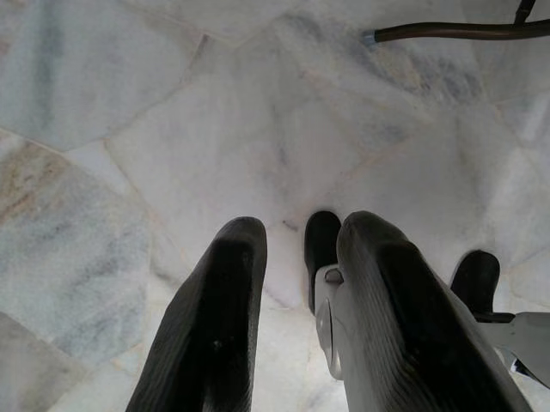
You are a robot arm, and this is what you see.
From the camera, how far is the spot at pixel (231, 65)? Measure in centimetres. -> 66.9 centimetres
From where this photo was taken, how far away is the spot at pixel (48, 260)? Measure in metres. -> 0.688 metres
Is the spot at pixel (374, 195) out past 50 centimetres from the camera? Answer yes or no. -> Yes
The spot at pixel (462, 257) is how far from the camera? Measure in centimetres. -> 66.9 centimetres
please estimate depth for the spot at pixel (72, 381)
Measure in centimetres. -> 69.2 centimetres
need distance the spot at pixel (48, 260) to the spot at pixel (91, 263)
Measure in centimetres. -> 8.7 centimetres
